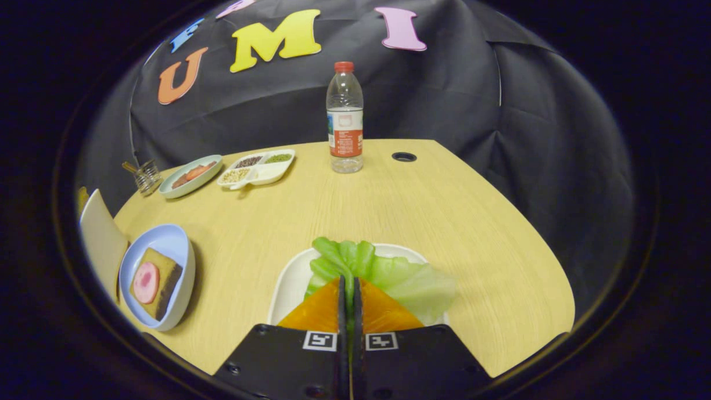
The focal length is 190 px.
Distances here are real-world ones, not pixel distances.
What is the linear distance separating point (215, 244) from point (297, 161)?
0.302 m

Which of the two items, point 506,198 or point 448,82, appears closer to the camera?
point 448,82

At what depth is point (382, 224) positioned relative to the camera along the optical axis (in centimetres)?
22.2

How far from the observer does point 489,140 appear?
619 mm

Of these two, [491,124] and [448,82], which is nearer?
[448,82]

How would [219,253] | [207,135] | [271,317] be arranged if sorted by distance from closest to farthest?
[271,317]
[219,253]
[207,135]

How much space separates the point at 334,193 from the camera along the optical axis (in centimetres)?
29.4

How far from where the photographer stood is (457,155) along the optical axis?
0.716 metres

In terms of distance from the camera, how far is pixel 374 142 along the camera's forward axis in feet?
1.763

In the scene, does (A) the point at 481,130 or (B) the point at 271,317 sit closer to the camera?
(B) the point at 271,317

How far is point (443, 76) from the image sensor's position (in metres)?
0.492

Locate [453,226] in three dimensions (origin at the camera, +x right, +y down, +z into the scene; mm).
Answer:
(123, 38, 210)

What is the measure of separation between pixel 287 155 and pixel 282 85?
369 mm

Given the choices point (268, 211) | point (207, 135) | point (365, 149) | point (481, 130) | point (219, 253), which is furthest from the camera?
point (481, 130)

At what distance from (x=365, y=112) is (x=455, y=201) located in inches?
20.37

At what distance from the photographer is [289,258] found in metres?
0.177

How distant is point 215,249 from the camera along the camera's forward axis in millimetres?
178

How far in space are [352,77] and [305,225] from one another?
11.25 inches

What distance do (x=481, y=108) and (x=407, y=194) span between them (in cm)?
66.9

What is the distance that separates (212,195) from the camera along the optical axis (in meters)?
0.307

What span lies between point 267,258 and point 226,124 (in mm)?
692

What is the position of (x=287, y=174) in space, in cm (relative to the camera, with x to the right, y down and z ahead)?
(-13.9, -6.1, 36.5)

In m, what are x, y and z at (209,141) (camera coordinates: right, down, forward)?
(-0.612, -0.286, 0.561)
